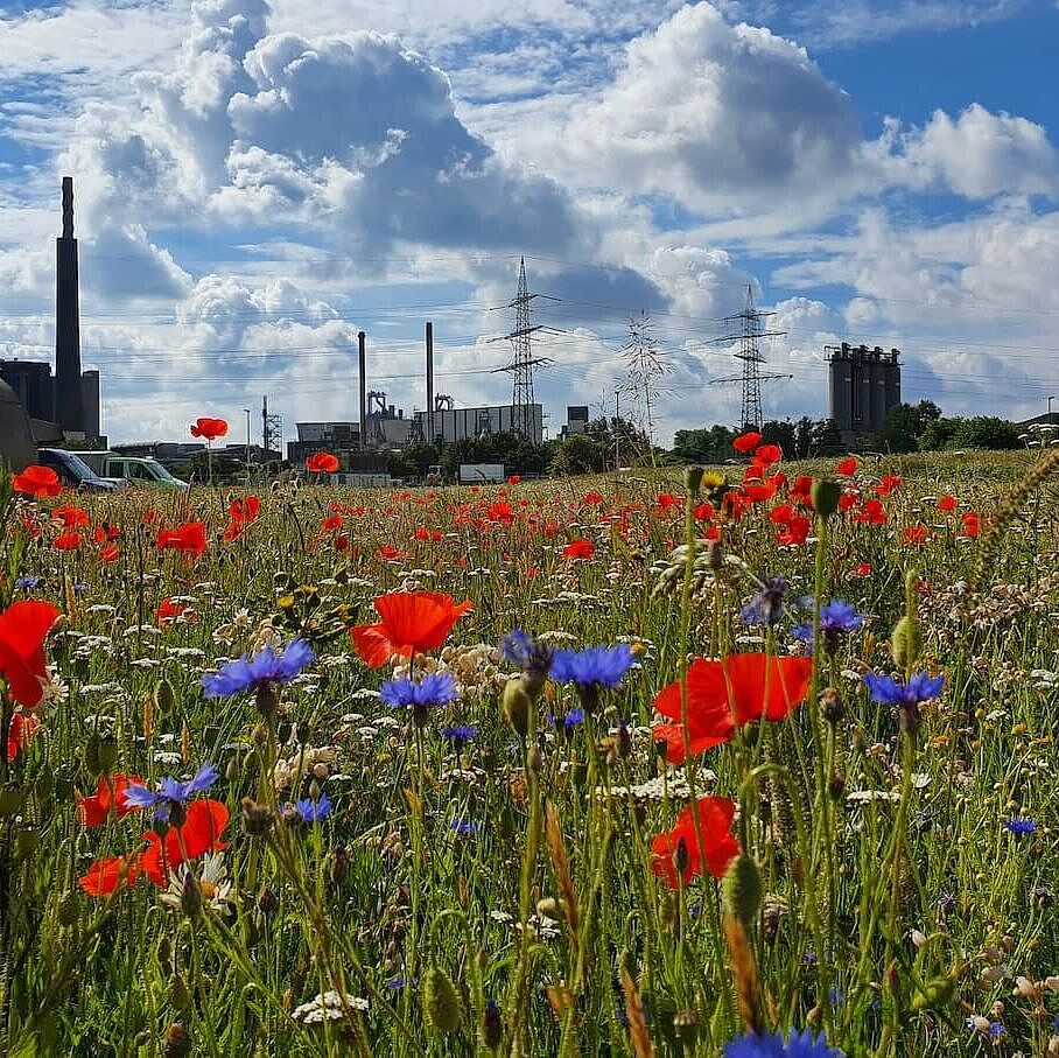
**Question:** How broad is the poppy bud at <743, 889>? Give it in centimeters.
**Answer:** 1.4 cm, roughly.

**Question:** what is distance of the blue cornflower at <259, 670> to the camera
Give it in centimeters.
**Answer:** 66.9 cm or so.

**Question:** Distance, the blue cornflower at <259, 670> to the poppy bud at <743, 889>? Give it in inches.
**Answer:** ~7.8 in

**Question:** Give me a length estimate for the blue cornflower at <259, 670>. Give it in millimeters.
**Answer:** Estimated 44 mm.

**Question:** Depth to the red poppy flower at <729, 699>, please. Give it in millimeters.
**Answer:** It's roughly 662 mm from the lens.

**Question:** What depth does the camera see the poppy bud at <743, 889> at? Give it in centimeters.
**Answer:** Looks like 63.3 cm.

